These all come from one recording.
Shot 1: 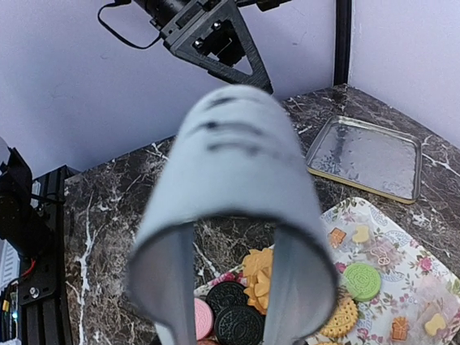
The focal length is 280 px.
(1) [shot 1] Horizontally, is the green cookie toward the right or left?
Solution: Right
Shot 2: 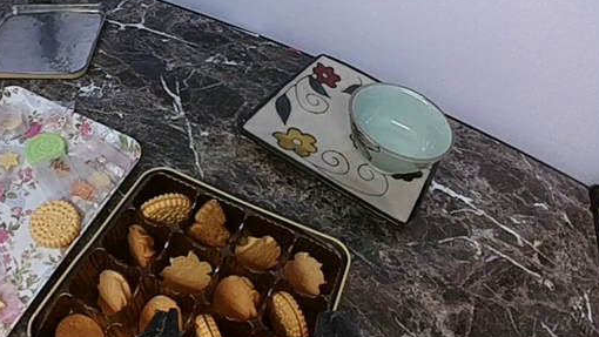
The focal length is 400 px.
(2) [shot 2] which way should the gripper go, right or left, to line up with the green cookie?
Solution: Left
